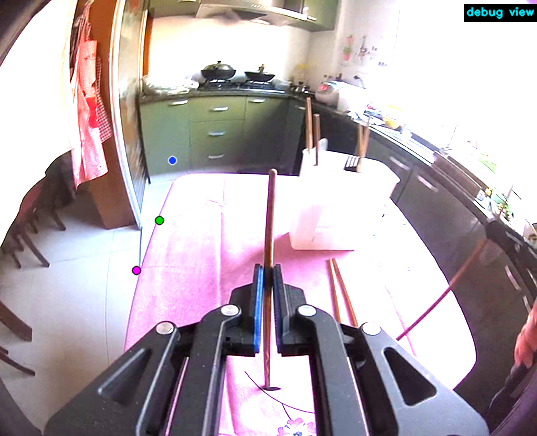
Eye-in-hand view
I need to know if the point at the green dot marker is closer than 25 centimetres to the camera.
no
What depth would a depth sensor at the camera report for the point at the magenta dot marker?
about 101.7 centimetres
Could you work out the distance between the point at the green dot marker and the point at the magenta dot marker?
about 91.4 centimetres
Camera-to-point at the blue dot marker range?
about 162.6 centimetres
